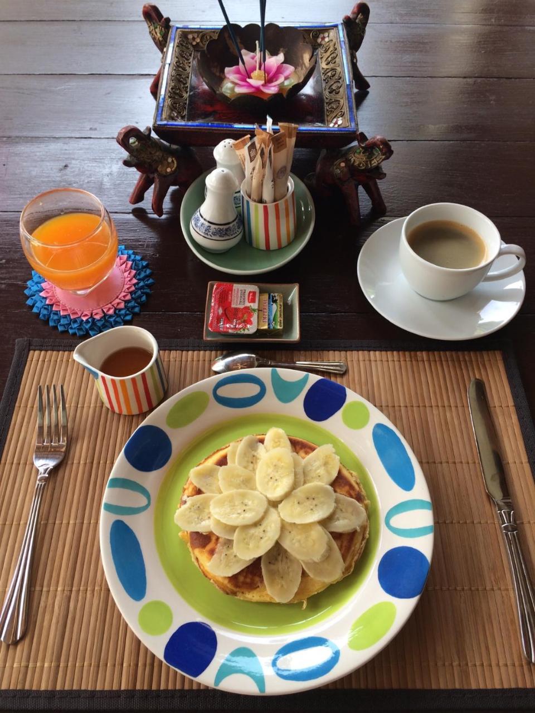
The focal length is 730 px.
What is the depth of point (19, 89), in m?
0.862
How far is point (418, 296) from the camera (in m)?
0.703
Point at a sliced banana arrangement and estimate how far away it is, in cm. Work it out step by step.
Location: (273, 514)
Edge pixels: (189, 473), (360, 550)
Span in the image = √((360 − 189)² + (550 − 473)²) = 188 px
Real span ≈ 14.4 cm
Depth = focal length × real span ÷ span in the image = 730 × 14.4 ÷ 188 = 55.9 cm
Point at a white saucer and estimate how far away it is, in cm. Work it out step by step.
Location: (432, 312)
Edge pixels: (356, 269), (512, 318)
Span in the image = √((512 − 356)² + (318 − 269)²) = 164 px
Real span ≈ 15.5 cm
Depth = focal length × real span ÷ span in the image = 730 × 15.5 ÷ 164 = 69.0 cm
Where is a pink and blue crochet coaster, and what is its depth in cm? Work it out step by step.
Location: (97, 302)
Edge pixels: (33, 311), (152, 282)
Span in the image = √((152 − 33)² + (311 − 282)²) = 122 px
Real span ≈ 12.0 cm
Depth = focal length × real span ÷ span in the image = 730 × 12.0 ÷ 122 = 71.8 cm
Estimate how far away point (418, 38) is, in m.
0.918
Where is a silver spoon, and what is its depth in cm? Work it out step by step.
Location: (260, 361)
Edge pixels: (213, 361), (346, 367)
Span in the image = √((346 − 213)² + (367 − 361)²) = 133 px
Real span ≈ 12.2 cm
Depth = focal length × real span ÷ span in the image = 730 × 12.2 ÷ 133 = 67.0 cm
